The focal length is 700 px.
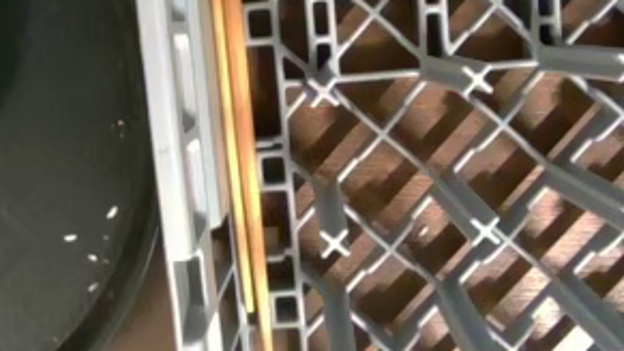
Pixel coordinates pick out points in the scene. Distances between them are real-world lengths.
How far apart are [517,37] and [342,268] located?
5.36 inches

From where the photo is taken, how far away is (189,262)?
0.254m

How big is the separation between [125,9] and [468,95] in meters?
0.163

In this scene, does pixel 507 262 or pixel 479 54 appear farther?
pixel 507 262

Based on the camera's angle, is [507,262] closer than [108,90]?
No

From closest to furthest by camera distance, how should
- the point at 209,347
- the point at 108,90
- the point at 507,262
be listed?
the point at 209,347
the point at 108,90
the point at 507,262

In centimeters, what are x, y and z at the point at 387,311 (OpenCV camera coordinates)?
(3.7, 6.6, 35.3)

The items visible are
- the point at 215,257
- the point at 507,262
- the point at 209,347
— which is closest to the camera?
the point at 209,347

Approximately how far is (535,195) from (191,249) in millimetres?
167

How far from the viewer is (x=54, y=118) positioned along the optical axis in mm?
328

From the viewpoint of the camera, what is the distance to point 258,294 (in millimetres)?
325

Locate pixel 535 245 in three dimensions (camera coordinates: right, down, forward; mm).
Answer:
(107, 33, 344)

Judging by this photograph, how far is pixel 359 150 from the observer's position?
32.4cm

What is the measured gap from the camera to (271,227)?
1.089 ft

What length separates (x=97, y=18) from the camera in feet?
1.043

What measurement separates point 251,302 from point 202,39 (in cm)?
12.6

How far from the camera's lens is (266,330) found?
1.087 feet

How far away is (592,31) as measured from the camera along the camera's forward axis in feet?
1.030

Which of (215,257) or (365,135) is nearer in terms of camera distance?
(215,257)

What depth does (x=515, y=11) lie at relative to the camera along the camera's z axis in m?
0.311

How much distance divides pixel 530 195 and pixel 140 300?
7.71 inches

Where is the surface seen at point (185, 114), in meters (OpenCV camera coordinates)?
(-0.045, -0.022, 0.244)

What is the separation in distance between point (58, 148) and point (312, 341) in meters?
0.155
